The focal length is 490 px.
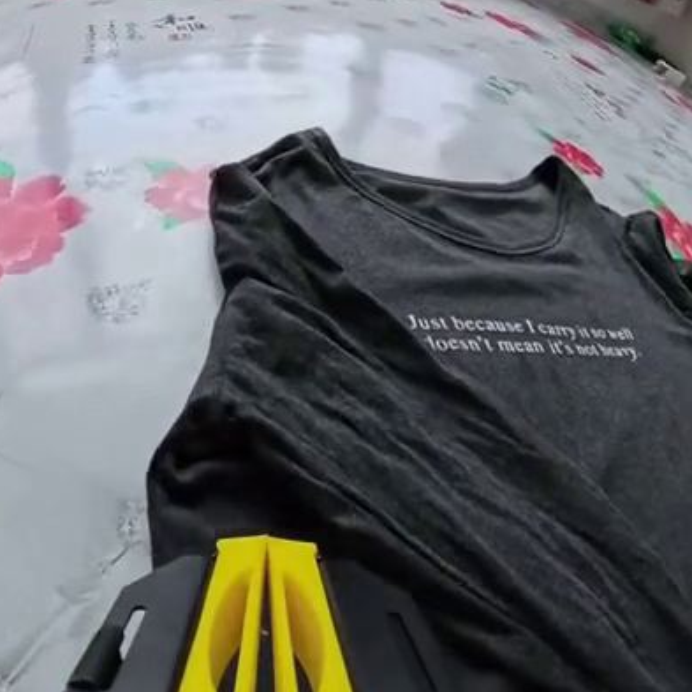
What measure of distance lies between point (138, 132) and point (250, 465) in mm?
383

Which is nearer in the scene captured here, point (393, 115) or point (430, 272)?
point (430, 272)

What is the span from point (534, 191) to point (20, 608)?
0.607 m

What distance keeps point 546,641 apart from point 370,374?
0.637 feet

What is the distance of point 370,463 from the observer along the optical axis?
0.277 metres

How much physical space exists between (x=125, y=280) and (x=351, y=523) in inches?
9.05

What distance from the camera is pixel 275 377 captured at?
29.4 centimetres

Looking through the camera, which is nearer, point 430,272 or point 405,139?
point 430,272

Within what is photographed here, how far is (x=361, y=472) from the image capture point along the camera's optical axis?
27.3cm

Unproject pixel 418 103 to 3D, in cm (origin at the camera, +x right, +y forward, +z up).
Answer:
(9.7, 63.8, 32.2)

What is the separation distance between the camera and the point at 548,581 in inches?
10.41

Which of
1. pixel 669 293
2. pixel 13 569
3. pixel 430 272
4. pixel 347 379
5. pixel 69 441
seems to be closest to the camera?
pixel 13 569

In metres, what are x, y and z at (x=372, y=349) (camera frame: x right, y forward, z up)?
(0.017, 0.333, -0.002)

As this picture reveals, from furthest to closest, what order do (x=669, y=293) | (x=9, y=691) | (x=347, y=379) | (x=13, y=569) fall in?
1. (x=669, y=293)
2. (x=347, y=379)
3. (x=13, y=569)
4. (x=9, y=691)

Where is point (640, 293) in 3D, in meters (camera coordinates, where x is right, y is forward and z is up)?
(0.306, 0.493, 0.077)

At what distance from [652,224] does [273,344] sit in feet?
1.618

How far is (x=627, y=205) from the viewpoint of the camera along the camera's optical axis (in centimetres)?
65.4

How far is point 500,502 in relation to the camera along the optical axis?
28.8 centimetres

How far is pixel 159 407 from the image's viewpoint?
280 millimetres

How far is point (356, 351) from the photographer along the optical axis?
1.069 ft

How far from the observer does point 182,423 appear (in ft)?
0.830

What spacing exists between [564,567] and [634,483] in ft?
0.351
